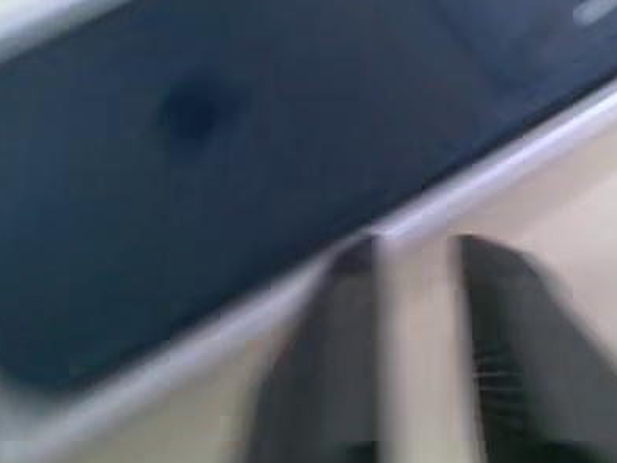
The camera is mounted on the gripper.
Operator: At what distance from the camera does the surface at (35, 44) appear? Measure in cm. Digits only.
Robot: 14.4
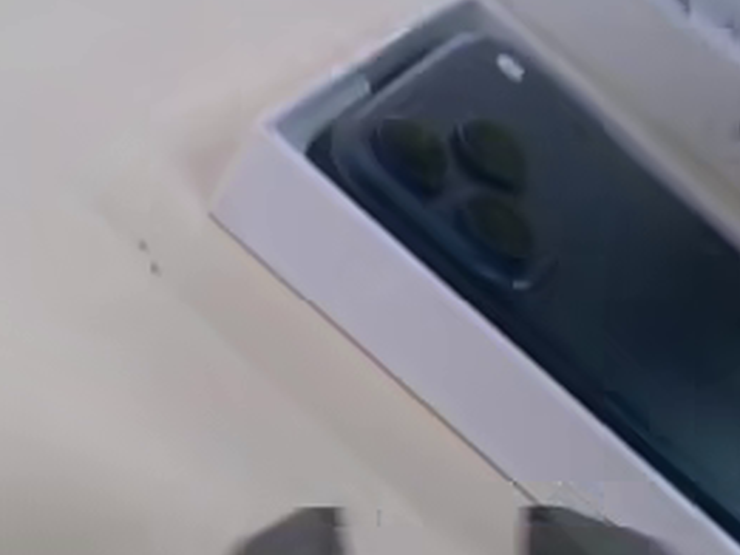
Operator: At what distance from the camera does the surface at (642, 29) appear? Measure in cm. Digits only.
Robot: 30.7
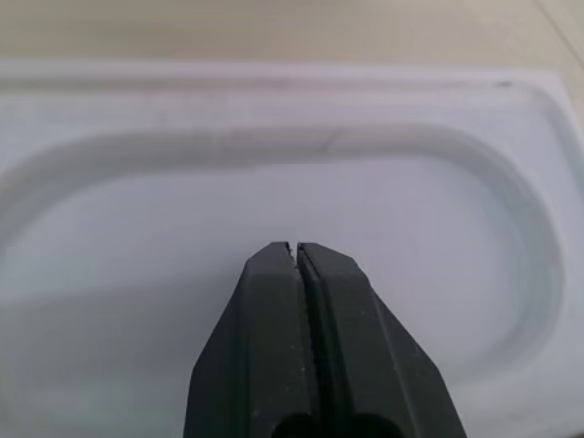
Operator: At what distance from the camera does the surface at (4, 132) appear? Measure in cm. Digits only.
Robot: 9.2
